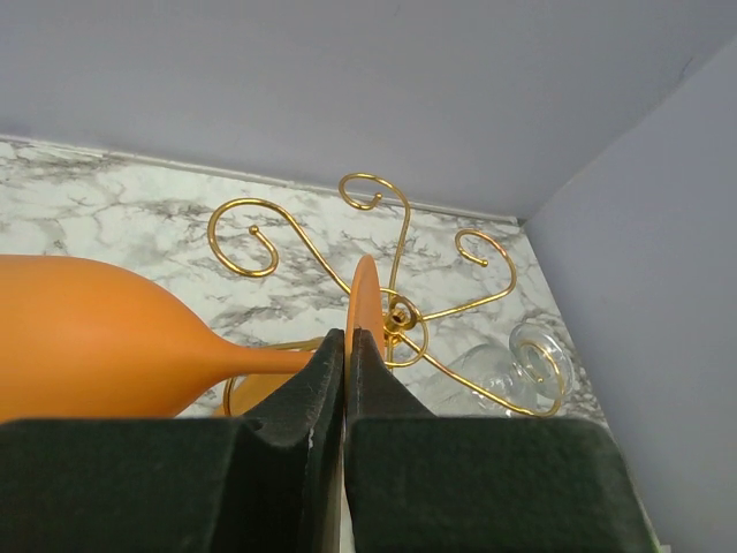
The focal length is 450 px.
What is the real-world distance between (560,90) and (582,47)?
0.246 feet

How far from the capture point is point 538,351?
30.9 cm

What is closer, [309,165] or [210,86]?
[210,86]

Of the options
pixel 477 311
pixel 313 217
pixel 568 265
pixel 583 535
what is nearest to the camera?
pixel 583 535

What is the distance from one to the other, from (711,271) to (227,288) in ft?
2.428

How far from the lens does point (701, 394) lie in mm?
709

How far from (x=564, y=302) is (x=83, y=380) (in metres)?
0.944

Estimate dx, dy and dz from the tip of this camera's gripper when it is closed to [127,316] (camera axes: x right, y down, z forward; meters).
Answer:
(-0.078, -0.007, 0.005)

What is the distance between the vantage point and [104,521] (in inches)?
1.17

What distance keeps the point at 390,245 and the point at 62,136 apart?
51.0 centimetres

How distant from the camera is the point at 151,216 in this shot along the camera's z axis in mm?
617

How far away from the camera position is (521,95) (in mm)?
712

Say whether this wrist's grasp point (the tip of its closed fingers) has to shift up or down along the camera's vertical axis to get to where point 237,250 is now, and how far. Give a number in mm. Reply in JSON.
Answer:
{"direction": "up", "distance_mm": 64}

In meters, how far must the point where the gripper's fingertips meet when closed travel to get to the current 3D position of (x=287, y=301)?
0.506

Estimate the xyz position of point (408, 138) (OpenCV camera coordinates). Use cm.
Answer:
(6.0, -23.8, 74.8)

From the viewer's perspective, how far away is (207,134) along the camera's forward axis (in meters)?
0.658

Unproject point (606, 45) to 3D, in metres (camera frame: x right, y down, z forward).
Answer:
(0.347, -0.351, 0.661)

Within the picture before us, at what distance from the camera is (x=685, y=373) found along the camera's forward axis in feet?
2.403

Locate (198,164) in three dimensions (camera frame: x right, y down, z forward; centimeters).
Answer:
(-27.1, -18.4, 70.0)

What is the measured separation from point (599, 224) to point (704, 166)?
0.658 feet

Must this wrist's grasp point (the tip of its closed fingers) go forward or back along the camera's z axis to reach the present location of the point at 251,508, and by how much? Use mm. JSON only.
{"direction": "back", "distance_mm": 107}

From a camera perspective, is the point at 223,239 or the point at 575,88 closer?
the point at 223,239

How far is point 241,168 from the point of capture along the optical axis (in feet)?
2.397

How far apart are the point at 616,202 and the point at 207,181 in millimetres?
737

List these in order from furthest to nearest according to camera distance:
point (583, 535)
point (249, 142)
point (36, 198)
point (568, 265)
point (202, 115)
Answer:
point (568, 265)
point (249, 142)
point (202, 115)
point (36, 198)
point (583, 535)

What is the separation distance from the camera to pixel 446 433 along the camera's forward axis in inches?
1.32
